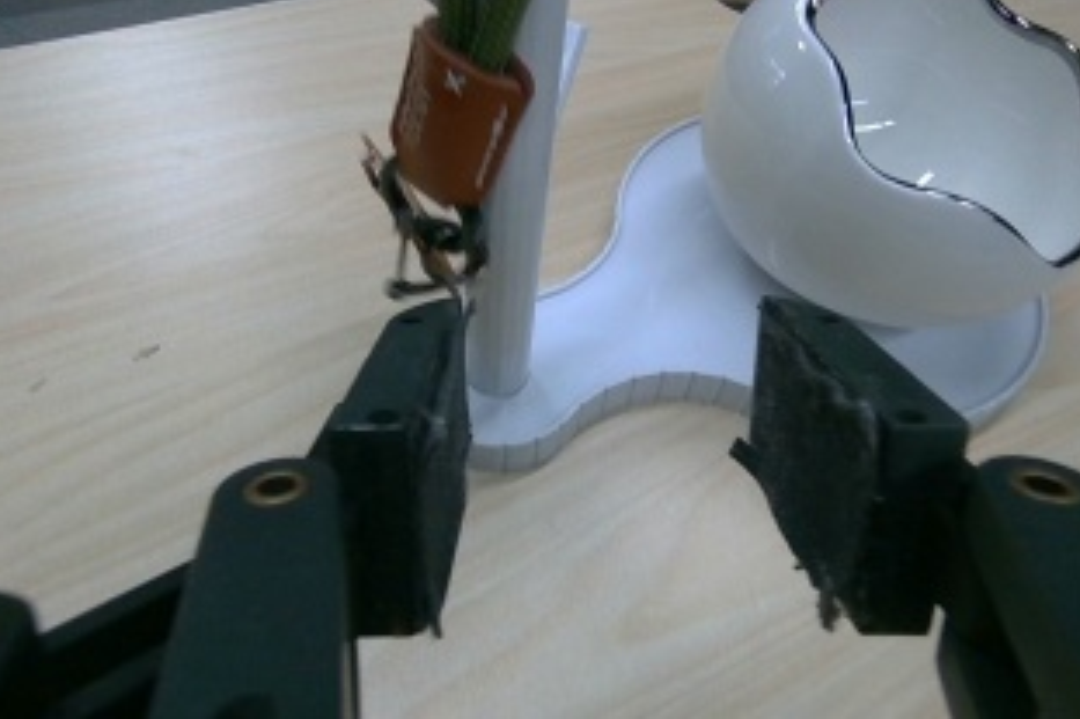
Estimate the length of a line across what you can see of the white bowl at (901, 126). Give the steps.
Physical size ≈ 12.2 cm
Opposite edges: (741, 15), (1061, 271)
Size in pixels = √((1061 - 741)² + (271 - 15)²) = 410 px
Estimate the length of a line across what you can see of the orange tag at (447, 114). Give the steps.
Physical size ≈ 2.3 cm
Opposite edges: (401, 94), (510, 141)
Size in pixels = √((510 - 401)² + (141 - 94)²) = 119 px
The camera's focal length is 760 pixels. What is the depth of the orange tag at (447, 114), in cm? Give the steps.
Depth = focal length × physical size / size in pixels = 760 × 2.3 / 119 = 14.7 cm
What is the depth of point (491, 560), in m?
0.213
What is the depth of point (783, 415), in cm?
9.4
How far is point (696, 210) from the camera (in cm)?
30.1
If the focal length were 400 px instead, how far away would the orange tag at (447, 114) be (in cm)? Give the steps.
Depth = focal length × physical size / size in pixels = 400 × 2.3 / 119 = 7.7 cm
